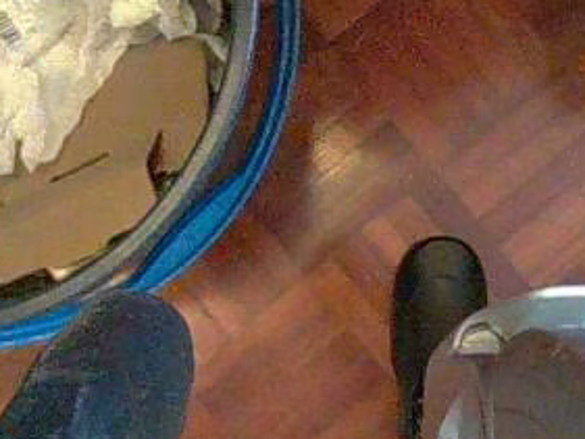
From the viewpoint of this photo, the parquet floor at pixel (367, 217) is sixty-three centimetres away.
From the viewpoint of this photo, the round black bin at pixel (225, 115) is thirty-six centimetres away.
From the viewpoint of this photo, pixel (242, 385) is sixty-three centimetres away.
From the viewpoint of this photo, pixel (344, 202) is sixty-three centimetres away.
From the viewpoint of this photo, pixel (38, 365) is eight centimetres away.
